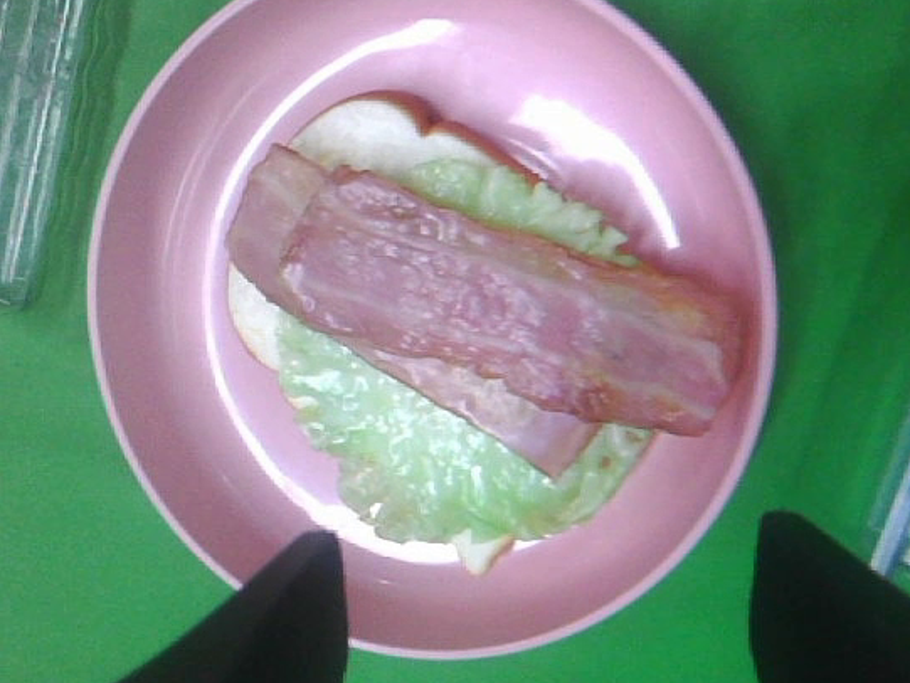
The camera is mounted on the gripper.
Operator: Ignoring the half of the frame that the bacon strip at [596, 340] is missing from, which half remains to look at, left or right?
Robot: Right
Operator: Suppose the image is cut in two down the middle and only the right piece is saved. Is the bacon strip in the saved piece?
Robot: Yes
